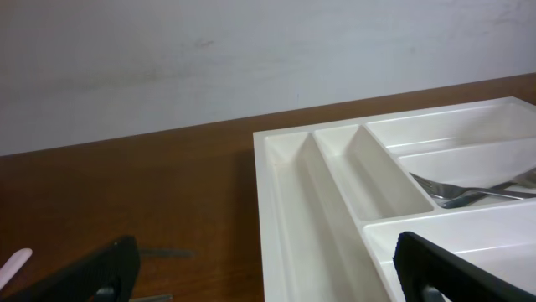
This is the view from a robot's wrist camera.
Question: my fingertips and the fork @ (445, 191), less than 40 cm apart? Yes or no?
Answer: yes

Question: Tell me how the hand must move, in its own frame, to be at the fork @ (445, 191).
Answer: right 22.2 cm; down 12.2 cm; forward 21.2 cm

